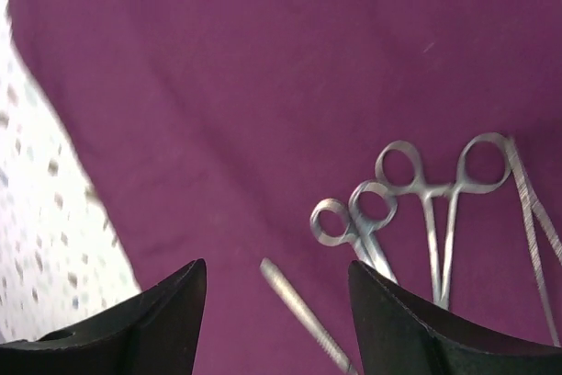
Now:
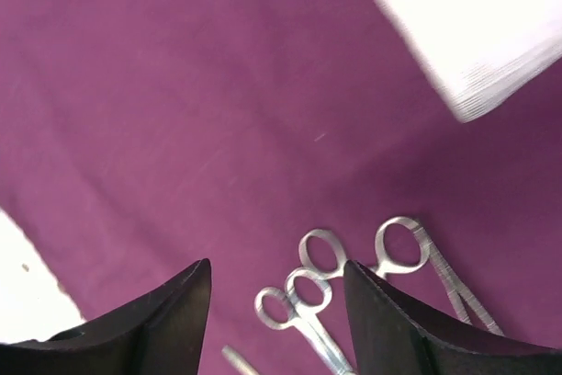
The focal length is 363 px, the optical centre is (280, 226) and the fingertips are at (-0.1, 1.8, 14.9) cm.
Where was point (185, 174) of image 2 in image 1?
[269, 76]
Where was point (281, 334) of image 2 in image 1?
[331, 249]
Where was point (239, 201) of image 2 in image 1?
[322, 108]
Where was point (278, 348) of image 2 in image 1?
[324, 264]
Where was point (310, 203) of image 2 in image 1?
[401, 114]
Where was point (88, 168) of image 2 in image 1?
[159, 62]
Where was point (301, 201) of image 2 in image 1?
[391, 111]
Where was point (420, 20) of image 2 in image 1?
out of view
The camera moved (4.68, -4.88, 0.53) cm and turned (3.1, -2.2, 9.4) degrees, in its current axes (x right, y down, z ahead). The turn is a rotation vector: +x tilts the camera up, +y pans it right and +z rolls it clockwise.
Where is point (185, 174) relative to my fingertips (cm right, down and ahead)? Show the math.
Same point in image 1: (269, 76)
Lens distortion: small
With the camera's turn undone = (269, 76) rotated by (-3.1, 2.2, -9.4) degrees = (261, 101)
Disparity in x = 261 − 185 = 76 px
Pixels from centre = 261 − 280 = -19 px
Depth = (focal length × move right − pixels from centre × move ahead) ÷ disparity = (363 × 4.68 − (-19) × 0.53) ÷ 76 = (1698.84 − (-10.07)) ÷ 76 = 1708.91 ÷ 76 = 22.5 cm
Right of the camera = (x − centre x) × depth ÷ focal length = (185 − 280) × 22.5 ÷ 363 = -5.9 cm
Down from the camera = (y − centre y) × depth ÷ focal length = (174 − 226) × 22.5 ÷ 363 = -3.2 cm
From the fingertips = (right, down, depth) − fingertips = (-5.9, -3.2, 22.5) − (-0.1, 1.8, 14.9) = (-5.8, -5.0, 7.6) cm
Between the fingers? no
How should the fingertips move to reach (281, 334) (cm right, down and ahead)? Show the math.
Same point in image 1: (331, 249)
Lens distortion: small
With the camera's turn undone = (331, 249) rotated by (-3.1, 2.2, -9.4) degrees = (350, 259)
Disparity in y = 259 − 334 = -75 px
Pixels from centre = 259 − 226 = 33 px
Depth = (focal length × move down − pixels from centre × move ahead) ÷ disparity = (363 × (-4.88) − 33 × 0.53) ÷ (-75) = (-1771.44 − 17.49) ÷ (-75) = -1788.93 ÷ (-75) = 23.9 cm
Right of the camera = (x − centre x) × depth ÷ focal length = (281 − 280) × 23.9 ÷ 363 = 0.1 cm
Down from the camera = (y − centre y) × depth ÷ focal length = (334 − 226) × 23.9 ÷ 363 = 7.1 cm
From the fingertips = (right, down, depth) − fingertips = (0.1, 7.1, 23.9) − (-0.1, 1.8, 14.9) = (0.2, 5.3, 9.0) cm
Between the fingers? no
